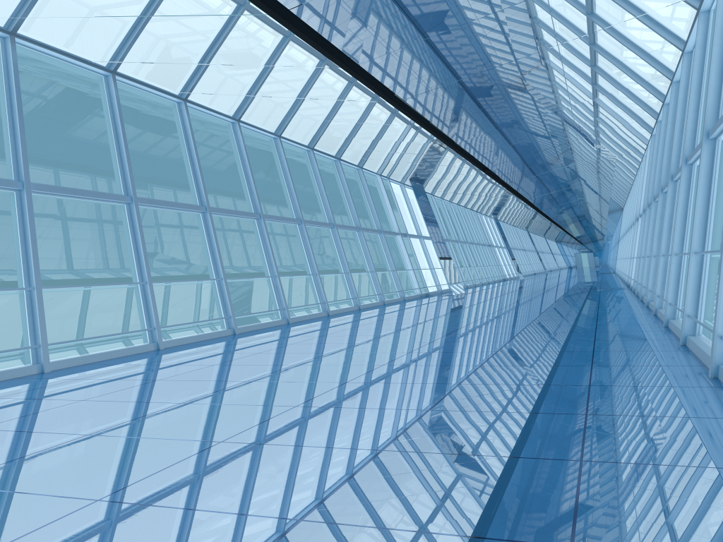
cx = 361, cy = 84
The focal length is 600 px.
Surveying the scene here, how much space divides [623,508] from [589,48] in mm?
8033

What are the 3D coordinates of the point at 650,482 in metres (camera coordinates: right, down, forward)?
(1.23, 1.69, 2.54)

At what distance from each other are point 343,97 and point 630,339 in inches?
209

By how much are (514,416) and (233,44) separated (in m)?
5.31

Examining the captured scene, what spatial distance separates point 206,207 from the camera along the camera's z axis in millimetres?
11370

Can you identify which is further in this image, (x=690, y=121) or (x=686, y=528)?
(x=690, y=121)

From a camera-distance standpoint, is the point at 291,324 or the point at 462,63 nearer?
the point at 462,63

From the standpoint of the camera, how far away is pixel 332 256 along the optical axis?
116ft

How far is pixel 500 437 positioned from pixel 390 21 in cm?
459

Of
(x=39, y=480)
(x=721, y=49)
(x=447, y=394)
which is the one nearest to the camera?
(x=39, y=480)

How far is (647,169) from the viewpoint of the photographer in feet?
58.5

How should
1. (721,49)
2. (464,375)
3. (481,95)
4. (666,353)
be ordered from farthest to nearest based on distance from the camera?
(481,95), (721,49), (666,353), (464,375)

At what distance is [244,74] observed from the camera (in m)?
9.22

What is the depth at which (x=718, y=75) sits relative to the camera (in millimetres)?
6976

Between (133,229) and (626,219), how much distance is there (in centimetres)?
1643

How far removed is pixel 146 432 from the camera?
386cm

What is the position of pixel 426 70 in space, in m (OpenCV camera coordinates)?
(0.96, -0.20, 8.78)

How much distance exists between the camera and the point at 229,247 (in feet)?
128

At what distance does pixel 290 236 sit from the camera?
3669 centimetres

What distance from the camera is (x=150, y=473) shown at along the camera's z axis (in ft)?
9.86

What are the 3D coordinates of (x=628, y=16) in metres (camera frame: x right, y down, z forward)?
(3.87, -0.99, 8.66)

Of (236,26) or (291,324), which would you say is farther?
(291,324)

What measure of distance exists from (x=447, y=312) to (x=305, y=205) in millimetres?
25583
